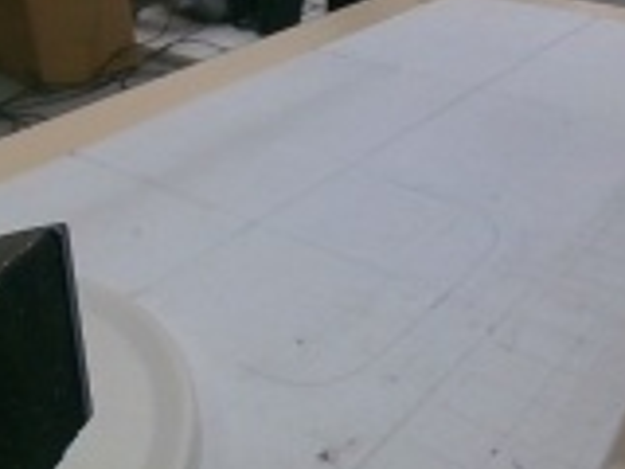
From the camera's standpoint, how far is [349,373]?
0.968 ft

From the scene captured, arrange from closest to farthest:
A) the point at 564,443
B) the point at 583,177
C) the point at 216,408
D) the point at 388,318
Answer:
the point at 564,443
the point at 216,408
the point at 388,318
the point at 583,177

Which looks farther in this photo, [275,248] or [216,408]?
[275,248]

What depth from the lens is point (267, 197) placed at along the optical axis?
0.410 meters

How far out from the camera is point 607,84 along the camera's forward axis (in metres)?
0.528

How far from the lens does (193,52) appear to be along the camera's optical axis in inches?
98.02

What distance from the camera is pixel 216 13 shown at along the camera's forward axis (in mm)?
2685

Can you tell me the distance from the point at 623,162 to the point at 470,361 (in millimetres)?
191

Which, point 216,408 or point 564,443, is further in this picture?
point 216,408

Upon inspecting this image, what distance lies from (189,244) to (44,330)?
288 mm

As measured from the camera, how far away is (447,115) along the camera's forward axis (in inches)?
19.41

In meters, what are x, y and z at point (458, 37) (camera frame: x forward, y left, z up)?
(0.619, -0.110, 0.147)

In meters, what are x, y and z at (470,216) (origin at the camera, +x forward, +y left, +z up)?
(0.388, -0.074, 0.008)

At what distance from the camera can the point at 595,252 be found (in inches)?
14.04

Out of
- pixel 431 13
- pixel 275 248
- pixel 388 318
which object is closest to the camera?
pixel 388 318

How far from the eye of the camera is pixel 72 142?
474 mm

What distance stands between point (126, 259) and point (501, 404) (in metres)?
0.171

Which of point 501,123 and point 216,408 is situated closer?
point 216,408

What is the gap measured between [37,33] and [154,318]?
6.941 ft

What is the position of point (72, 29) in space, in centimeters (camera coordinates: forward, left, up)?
(233.3, 63.8, 55.3)

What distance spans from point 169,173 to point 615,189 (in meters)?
0.223

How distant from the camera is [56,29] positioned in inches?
90.64

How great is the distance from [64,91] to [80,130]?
194.1 centimetres
